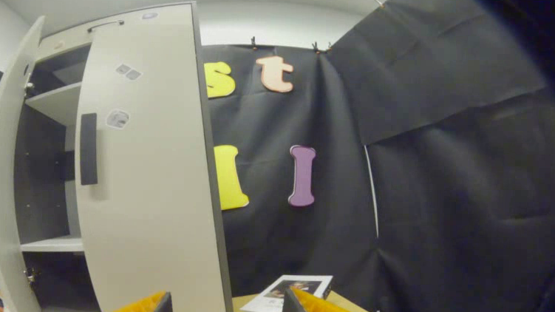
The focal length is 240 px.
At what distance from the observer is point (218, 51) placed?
1.17 m

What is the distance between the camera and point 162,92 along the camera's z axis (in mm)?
440

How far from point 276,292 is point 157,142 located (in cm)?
52.5

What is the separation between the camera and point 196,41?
0.52 meters

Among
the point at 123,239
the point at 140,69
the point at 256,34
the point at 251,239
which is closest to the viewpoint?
the point at 123,239

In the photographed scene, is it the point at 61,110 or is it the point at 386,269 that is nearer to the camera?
the point at 61,110

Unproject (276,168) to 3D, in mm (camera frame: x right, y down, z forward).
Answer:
(-3, 63, 1025)

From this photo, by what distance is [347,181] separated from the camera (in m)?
1.09

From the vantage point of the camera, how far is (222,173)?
3.100 ft

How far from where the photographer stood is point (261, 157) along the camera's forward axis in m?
1.02

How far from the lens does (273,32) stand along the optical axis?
1351mm

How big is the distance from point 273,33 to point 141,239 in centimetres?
148.6

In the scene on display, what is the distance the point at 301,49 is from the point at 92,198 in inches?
54.11

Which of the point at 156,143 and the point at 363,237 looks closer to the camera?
the point at 156,143

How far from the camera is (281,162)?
1042mm

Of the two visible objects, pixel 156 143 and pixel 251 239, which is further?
pixel 251 239

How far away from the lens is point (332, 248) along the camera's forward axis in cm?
101.6

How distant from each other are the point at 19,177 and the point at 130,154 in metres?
0.38

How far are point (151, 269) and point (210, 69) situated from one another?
1.07 meters

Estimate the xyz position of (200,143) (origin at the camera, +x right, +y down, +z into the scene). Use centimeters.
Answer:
(-14.8, -3.0, 44.7)

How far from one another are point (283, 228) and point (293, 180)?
0.24 meters

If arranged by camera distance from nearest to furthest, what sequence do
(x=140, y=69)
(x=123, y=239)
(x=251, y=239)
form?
(x=123, y=239)
(x=140, y=69)
(x=251, y=239)

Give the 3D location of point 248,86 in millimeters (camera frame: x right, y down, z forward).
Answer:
(-124, -392, 1130)
